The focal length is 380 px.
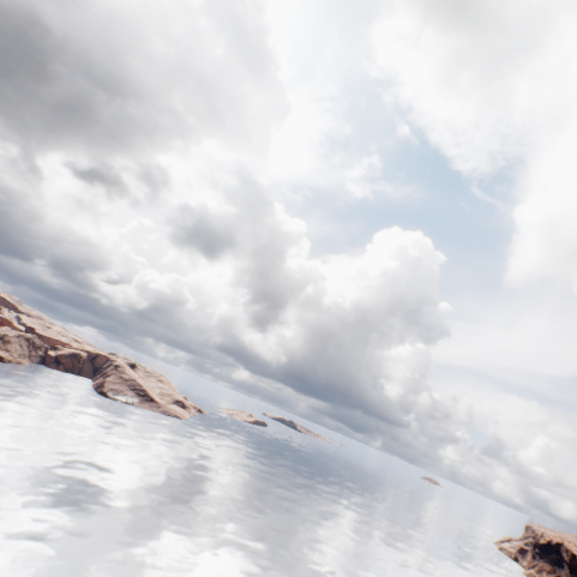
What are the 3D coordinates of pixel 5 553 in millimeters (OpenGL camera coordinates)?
(-24407, -23398, -33836)

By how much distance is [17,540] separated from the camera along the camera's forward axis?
36252 millimetres

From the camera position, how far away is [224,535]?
52638 mm

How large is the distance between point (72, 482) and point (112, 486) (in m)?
5.55

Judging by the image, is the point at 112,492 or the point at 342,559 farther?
the point at 342,559

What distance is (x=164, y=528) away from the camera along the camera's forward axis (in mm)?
48561

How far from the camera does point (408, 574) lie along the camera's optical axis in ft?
207

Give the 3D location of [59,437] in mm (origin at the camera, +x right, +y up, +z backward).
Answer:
(-39734, -26845, -69374)

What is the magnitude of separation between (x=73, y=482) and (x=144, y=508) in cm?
999

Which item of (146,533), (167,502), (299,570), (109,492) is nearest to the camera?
(146,533)

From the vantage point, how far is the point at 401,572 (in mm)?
62352

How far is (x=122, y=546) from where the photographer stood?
41142 millimetres

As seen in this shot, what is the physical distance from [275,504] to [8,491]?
47579 millimetres

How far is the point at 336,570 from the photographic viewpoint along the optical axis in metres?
53.8

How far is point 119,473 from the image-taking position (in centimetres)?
6239

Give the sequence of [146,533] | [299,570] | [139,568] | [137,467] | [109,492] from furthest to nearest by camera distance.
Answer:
1. [137,467]
2. [109,492]
3. [299,570]
4. [146,533]
5. [139,568]

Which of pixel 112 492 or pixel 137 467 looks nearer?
pixel 112 492

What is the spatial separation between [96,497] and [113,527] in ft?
26.1

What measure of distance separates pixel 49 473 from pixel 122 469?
13.3 meters

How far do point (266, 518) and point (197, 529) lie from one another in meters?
18.3

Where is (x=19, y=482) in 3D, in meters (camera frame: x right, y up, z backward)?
(-32.11, -23.96, -47.64)

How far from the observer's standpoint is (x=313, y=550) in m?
58.8

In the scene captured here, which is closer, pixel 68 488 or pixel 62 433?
pixel 68 488
